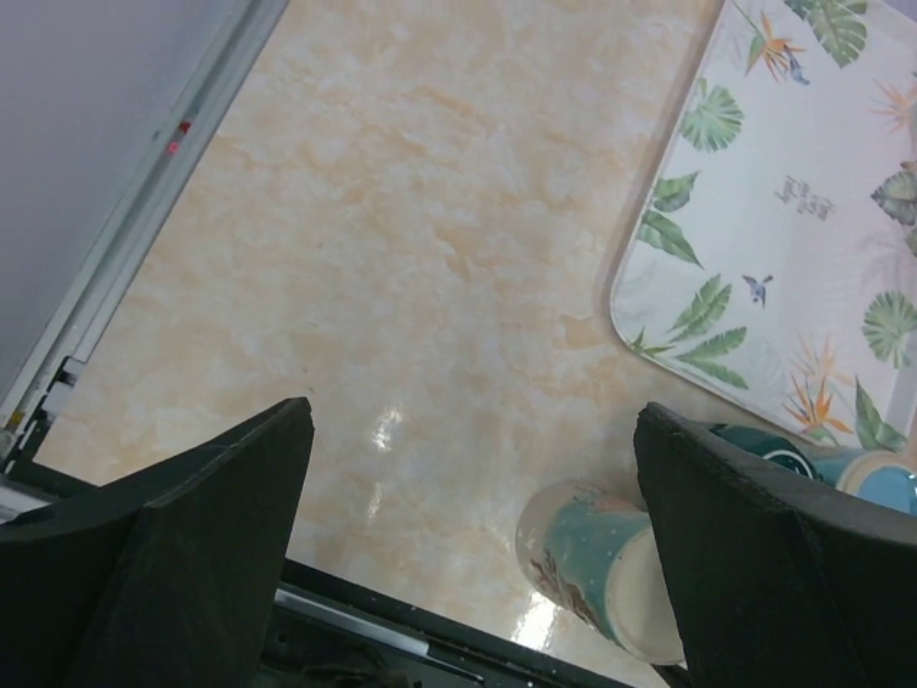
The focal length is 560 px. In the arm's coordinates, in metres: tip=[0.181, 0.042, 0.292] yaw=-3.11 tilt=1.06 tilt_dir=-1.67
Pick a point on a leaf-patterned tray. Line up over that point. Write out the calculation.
Leaf-patterned tray: pixel (765, 280)
Where the gripper would land: (390, 433)
Gap right in the image ≈ 0.329 m
Gap up in the image ≈ 0.134 m
Image right, in the arm's axes = (cos(yaw), sin(yaw)) = (cos(-3.11), sin(-3.11)) = (-1.000, -0.032)
Image up, in the arm's axes = (-sin(yaw), cos(yaw)) = (0.032, -1.000)
Move = gap right × image right + gap up × image up = 0.329 × (-1.000, -0.032) + 0.134 × (0.032, -1.000) = (-0.325, -0.145) m
Target = tip + move = (0.181, 0.042) + (-0.325, -0.145) = (-0.144, -0.103) m
Length of the move = √((-0.325)² + (-0.145)²) = 0.356 m
Lined up before moving (within 0.02 m)? 0.356 ≥ 0.02, so no
